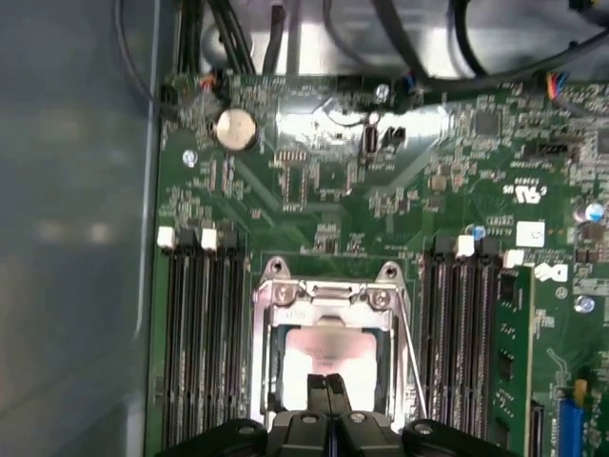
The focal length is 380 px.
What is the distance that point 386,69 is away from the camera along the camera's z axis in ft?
0.649

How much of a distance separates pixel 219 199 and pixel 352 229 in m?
0.068

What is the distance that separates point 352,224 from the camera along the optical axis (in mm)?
185

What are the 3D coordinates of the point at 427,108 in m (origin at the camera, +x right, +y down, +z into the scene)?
(0.061, -0.061, 0.184)

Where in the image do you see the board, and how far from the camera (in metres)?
(314, 190), 0.186 metres

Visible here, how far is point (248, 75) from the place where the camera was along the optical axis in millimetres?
189

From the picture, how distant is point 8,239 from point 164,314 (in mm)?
92

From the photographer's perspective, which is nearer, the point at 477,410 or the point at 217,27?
the point at 477,410

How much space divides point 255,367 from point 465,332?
0.103 metres

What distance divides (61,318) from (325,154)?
0.427ft

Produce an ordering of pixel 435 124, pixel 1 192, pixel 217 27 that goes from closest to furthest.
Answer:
pixel 1 192 < pixel 435 124 < pixel 217 27

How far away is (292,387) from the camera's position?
0.176m

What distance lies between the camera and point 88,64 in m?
0.137

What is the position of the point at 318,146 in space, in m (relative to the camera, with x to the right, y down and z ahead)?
(0.007, -0.043, 0.187)

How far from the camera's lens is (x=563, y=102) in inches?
6.53

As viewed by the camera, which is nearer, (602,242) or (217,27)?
(602,242)

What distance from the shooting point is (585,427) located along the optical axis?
6.50 inches

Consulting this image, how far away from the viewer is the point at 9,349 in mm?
106
